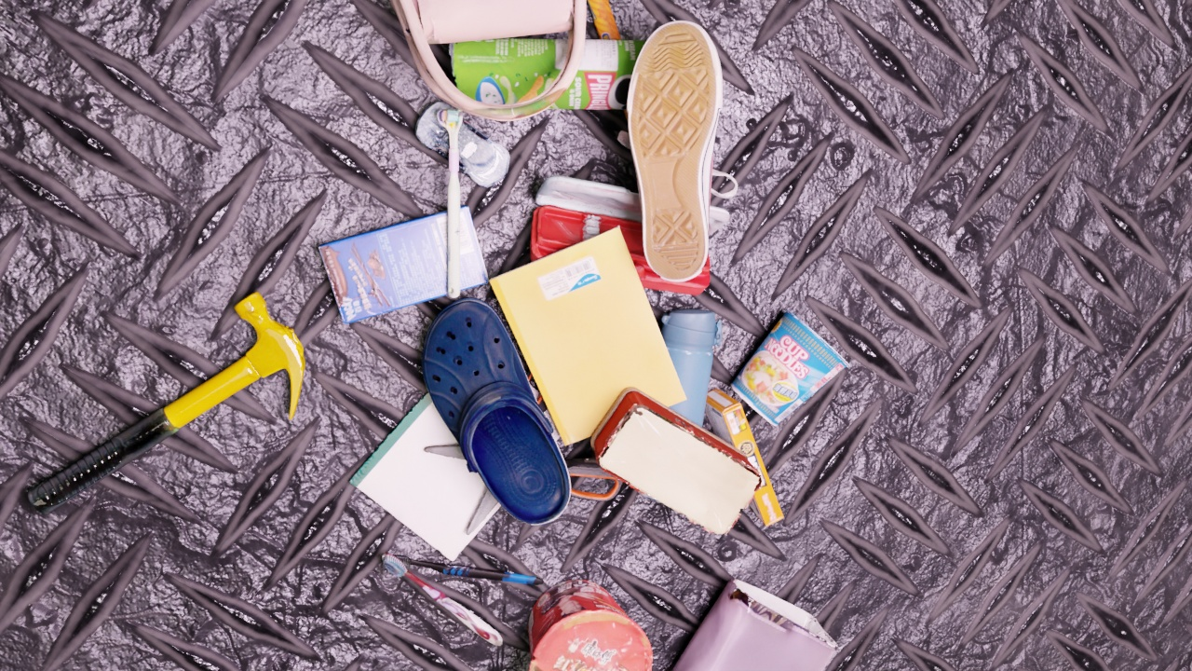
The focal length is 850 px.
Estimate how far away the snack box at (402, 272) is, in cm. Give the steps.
Opposite edges: (331, 285), (479, 242)
True span across the line of sight ≈ 16.1 cm
Apparent span = √((479 - 331)² + (285 - 242)²) = 154 px
Depth = focal length × true span / apparent span = 850 × 16.1 / 154 = 88.9 cm
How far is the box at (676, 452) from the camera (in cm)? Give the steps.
Opposite edges: (603, 420), (747, 507)
True span across the line of sight ≈ 17.8 cm
Apparent span = √((747 - 603)² + (507 - 420)²) = 168 px
Depth = focal length × true span / apparent span = 850 × 17.8 / 168 = 90.1 cm
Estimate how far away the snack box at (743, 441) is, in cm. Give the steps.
Opposite edges: (713, 388), (775, 523)
True span across the line of sight ≈ 17.2 cm
Apparent span = √((775 - 713)² + (523 - 388)²) = 149 px
Depth = focal length × true span / apparent span = 850 × 17.2 / 149 = 98.1 cm
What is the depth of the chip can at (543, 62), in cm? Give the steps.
Opposite edges: (452, 71), (632, 73)
True span across the line of sight ≈ 18.0 cm
Apparent span = √((632 - 452)² + (73 - 71)²) = 180 px
Depth = focal length × true span / apparent span = 850 × 18.0 / 180 = 85.0 cm
